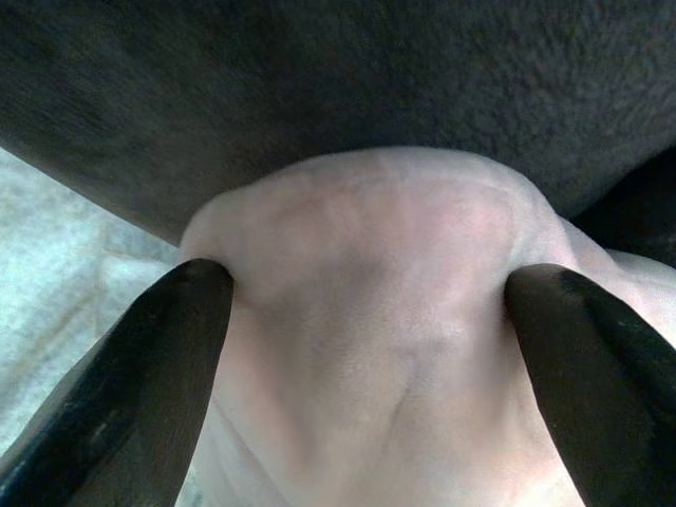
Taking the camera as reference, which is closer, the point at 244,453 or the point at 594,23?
the point at 594,23

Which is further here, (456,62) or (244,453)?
(244,453)

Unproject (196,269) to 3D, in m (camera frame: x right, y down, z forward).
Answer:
(-0.029, 0.004, 0.088)

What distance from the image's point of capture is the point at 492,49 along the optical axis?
0.078 metres

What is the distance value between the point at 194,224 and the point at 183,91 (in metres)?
0.032

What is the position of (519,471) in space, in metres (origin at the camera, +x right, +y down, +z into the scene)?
(0.042, 0.052, 0.098)

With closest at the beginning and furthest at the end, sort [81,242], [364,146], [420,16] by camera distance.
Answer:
[420,16] < [364,146] < [81,242]

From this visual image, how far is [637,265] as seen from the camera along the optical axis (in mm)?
129

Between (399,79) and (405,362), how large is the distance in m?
0.058

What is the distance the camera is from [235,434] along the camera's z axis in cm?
11.9

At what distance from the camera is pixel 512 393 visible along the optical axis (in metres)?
0.099

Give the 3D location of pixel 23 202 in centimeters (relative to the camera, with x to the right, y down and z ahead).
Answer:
(-35.2, -5.2, 47.8)

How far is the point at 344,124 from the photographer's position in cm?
9.4

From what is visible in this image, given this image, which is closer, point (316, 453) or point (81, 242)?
point (316, 453)

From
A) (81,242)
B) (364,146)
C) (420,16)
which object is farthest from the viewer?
(81,242)

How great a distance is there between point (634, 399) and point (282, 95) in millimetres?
82

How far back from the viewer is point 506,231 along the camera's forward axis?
3.53 inches

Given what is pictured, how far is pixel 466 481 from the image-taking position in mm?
97

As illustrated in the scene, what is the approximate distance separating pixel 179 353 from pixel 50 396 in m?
0.018

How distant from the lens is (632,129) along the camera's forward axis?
101 millimetres

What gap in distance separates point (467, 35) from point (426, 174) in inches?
1.02

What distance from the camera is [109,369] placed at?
0.060m

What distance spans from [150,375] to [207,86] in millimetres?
60
